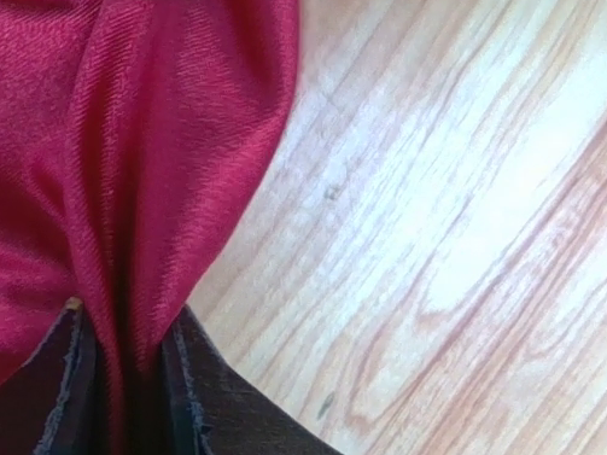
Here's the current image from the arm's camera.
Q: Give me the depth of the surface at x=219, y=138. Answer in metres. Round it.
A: Approx. 0.14 metres.
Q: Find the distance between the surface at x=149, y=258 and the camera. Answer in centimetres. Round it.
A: Approx. 14 centimetres.
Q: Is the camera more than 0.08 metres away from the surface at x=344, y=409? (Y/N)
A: Y.
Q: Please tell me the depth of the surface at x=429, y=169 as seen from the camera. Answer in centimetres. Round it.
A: Approx. 16 centimetres.
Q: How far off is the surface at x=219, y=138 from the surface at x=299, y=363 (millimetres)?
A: Approx. 48 millimetres.
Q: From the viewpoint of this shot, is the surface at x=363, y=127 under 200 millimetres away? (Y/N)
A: Y.
